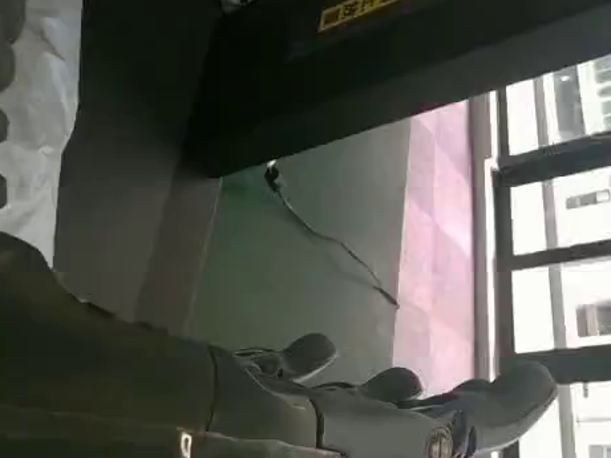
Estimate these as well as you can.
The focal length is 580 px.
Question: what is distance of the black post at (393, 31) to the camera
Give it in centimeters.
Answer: 34.1 centimeters

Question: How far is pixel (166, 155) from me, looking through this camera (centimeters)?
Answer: 41.7 centimeters

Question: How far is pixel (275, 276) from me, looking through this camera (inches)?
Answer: 20.4 inches

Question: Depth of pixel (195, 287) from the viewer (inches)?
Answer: 16.6 inches

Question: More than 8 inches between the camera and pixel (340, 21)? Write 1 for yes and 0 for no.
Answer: 1

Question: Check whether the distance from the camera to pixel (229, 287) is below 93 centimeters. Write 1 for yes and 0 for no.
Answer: 1

